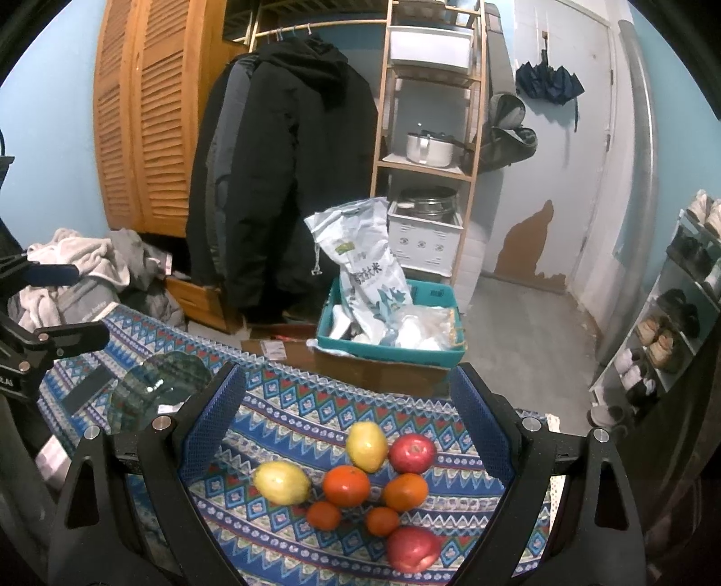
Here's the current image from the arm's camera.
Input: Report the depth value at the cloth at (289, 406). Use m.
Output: 0.450 m
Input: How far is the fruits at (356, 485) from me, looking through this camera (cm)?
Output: 30.6 cm
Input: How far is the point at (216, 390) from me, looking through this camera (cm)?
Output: 8.8 cm
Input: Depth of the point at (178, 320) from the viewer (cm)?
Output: 103.5 cm
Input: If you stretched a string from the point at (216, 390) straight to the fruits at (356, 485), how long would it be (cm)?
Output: 31.7 cm
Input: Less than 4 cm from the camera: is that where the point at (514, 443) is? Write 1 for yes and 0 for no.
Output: 0
